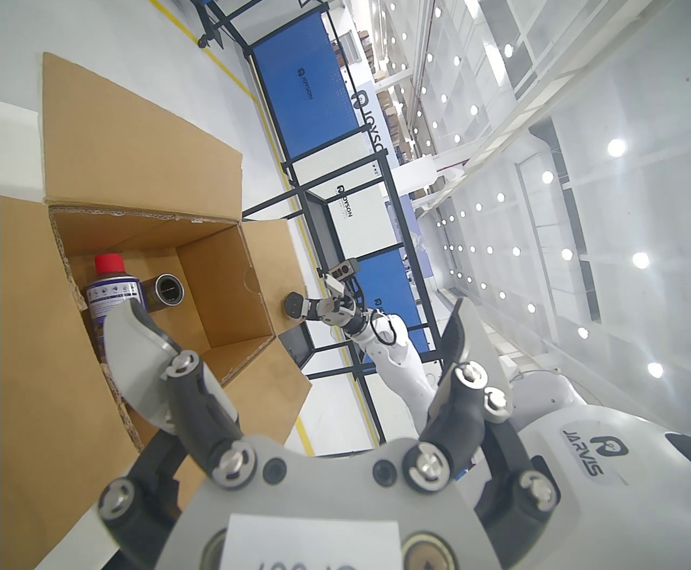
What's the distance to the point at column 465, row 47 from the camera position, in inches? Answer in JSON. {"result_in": 153.7}
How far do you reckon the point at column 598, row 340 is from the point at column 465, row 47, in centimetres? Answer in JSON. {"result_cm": 534.3}
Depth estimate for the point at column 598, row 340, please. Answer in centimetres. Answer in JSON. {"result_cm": 405.3}
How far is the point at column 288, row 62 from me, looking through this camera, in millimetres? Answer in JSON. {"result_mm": 2997}
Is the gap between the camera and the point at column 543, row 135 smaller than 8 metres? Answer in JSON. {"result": true}
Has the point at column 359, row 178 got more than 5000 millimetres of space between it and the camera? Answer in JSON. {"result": false}
